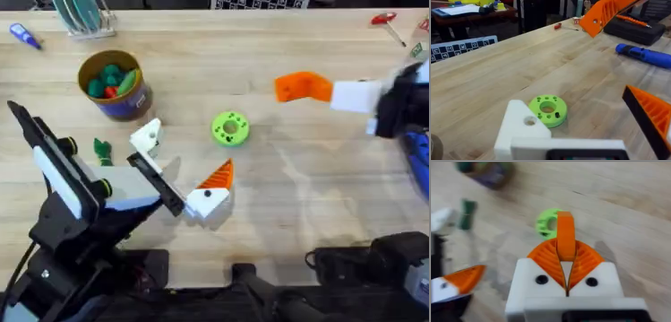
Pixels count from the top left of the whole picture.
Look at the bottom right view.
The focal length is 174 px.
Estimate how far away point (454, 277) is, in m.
0.31
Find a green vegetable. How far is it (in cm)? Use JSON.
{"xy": [467, 214], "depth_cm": 57.2}
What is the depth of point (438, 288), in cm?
30.3
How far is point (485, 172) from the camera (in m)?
0.48
